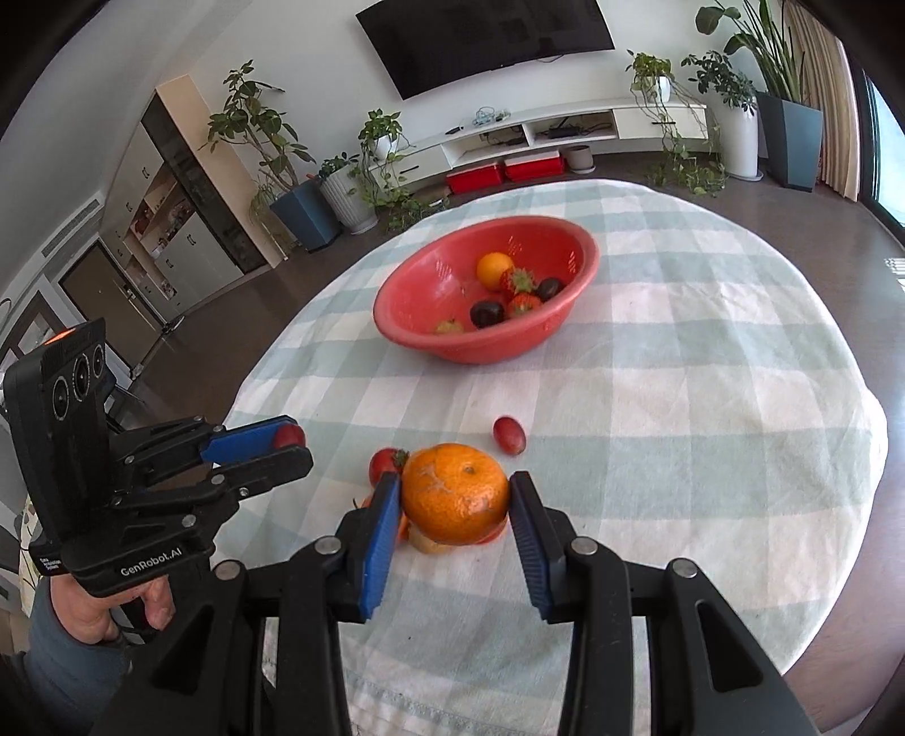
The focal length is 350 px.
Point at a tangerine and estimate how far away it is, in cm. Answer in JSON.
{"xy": [455, 493], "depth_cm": 10.7}
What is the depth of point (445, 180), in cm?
203.5
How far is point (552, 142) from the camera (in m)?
1.472
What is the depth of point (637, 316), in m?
0.252
